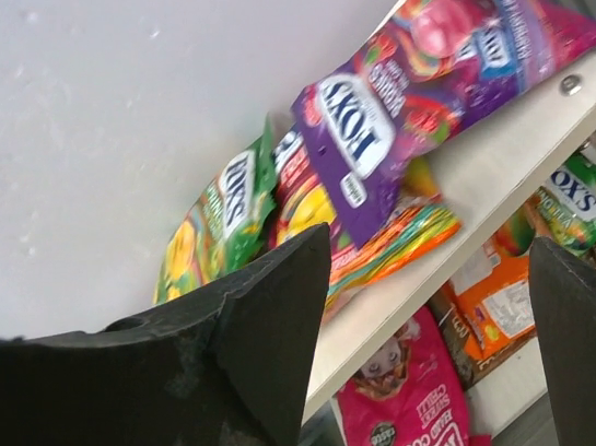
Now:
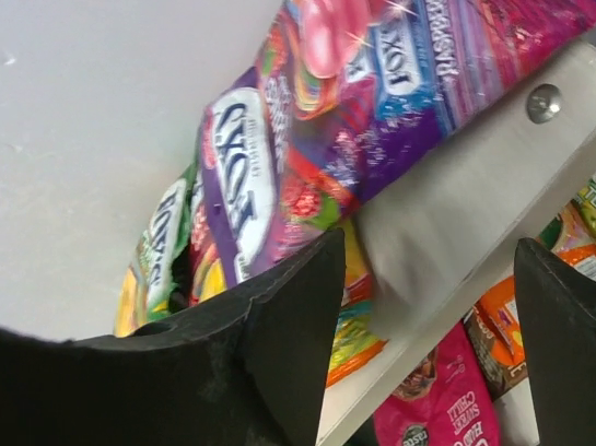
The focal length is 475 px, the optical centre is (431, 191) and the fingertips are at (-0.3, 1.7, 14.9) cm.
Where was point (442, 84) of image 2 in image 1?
[521, 63]
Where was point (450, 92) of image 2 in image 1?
[525, 68]
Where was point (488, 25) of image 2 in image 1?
[548, 35]
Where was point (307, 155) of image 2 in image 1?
[430, 97]
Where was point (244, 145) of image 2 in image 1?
[359, 103]
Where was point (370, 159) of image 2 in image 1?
[472, 101]
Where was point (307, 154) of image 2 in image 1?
[430, 97]
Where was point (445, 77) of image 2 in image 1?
[523, 59]
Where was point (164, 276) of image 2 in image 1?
[249, 208]
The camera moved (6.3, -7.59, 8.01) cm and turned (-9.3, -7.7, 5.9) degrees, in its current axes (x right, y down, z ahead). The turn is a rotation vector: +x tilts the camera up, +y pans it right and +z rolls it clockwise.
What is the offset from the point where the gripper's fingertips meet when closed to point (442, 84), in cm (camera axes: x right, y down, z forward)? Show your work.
Same point in image 1: (521, 63)
Lens distortion: small
With the camera's turn undone = (521, 63) rotated by (9.3, 7.7, -5.9) degrees = (578, -44)
Parallax in x = 578 − 442 = 136 px
Pixels from centre = 578 − 431 = 147 px
Depth = (focal length × move right − pixels from centre × move ahead) ÷ parallax = (475 × 6.3 − 147 × 8.01) ÷ 136 = (2992.5 − 1177.47) ÷ 136 = 1815.03 ÷ 136 = 13.3 cm
Right of the camera = (x − centre x) × depth ÷ focal length = (442 − 431) × 13.3 ÷ 475 = 0.3 cm
Down from the camera = (y − centre y) × depth ÷ focal length = (84 − 191) × 13.3 ÷ 475 = -3.0 cm
Offset = (right, down, depth) − fingertips = (0.3, -3.0, 13.3) − (-0.3, 1.7, 14.9) = (0.6, -4.7, -1.6) cm
Between the fingers? no
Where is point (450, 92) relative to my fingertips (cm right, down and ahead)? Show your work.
Same point in image 1: (525, 68)
Lens distortion: small
With the camera's turn undone = (525, 68) rotated by (9.3, 7.7, -5.9) degrees = (583, -39)
Parallax in x = 583 − 450 = 133 px
Pixels from centre = 583 − 431 = 152 px
Depth = (focal length × move right − pixels from centre × move ahead) ÷ parallax = (475 × 6.3 − 152 × 8.01) ÷ 133 = (2992.5 − 1217.52) ÷ 133 = 1774.98 ÷ 133 = 13.3 cm
Right of the camera = (x − centre x) × depth ÷ focal length = (450 − 431) × 13.3 ÷ 475 = 0.5 cm
Down from the camera = (y − centre y) × depth ÷ focal length = (92 − 191) × 13.3 ÷ 475 = -2.8 cm
Offset = (right, down, depth) − fingertips = (0.5, -2.8, 13.3) − (-0.3, 1.7, 14.9) = (0.8, -4.5, -1.6) cm
Between the fingers? no
